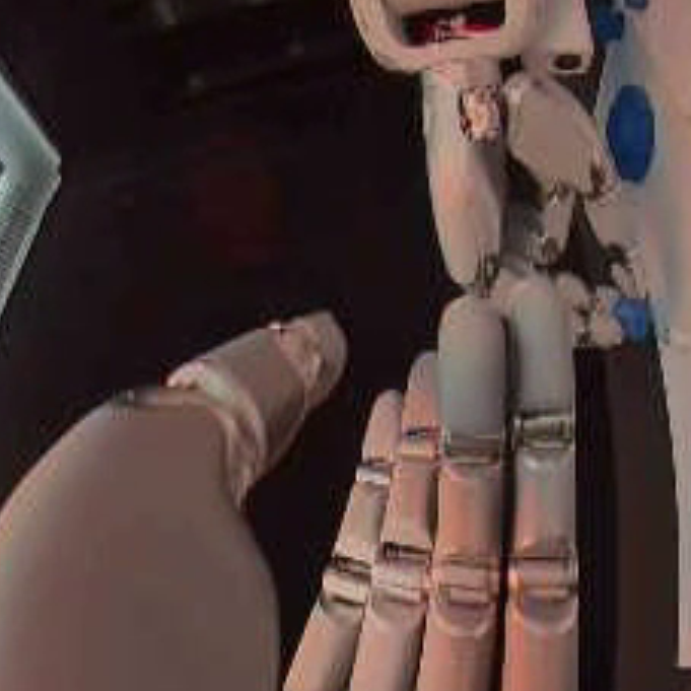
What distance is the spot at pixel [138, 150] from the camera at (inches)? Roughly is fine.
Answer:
About 51 in.
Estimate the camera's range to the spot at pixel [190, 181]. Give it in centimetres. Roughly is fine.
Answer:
111 cm from the camera.
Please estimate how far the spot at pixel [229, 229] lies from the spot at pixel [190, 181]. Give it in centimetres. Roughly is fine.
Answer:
Best guess: 27 cm.
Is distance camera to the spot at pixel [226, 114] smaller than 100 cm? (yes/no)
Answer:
No
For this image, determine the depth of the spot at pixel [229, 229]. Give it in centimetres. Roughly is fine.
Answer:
Maybe 96 cm.
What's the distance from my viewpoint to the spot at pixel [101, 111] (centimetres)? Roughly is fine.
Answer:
I'd say 143 cm.
